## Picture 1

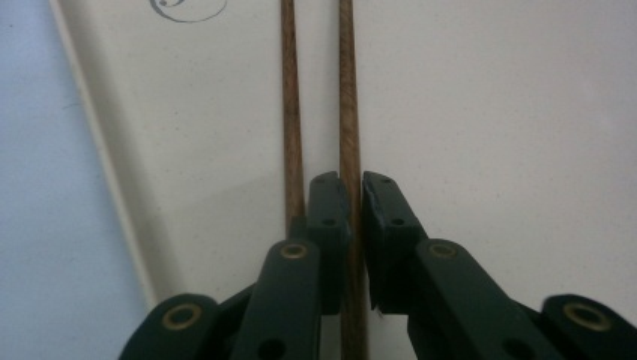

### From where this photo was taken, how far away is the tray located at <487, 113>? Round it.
~15 centimetres.

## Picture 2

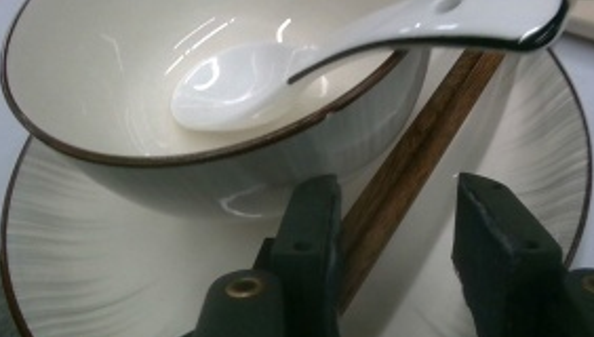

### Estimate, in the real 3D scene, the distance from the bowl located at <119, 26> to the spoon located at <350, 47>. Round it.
~9 centimetres.

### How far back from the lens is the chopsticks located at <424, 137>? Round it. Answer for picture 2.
~13 centimetres.

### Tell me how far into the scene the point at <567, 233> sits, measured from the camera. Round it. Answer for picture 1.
~14 centimetres.

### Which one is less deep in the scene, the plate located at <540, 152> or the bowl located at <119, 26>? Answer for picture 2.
The plate.

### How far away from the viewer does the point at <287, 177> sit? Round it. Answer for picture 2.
~10 centimetres.

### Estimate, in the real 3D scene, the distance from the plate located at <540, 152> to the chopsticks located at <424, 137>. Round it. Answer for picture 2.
~4 centimetres.

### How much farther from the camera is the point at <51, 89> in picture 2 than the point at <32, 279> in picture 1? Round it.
4 centimetres.

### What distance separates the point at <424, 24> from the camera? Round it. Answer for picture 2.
~9 centimetres.

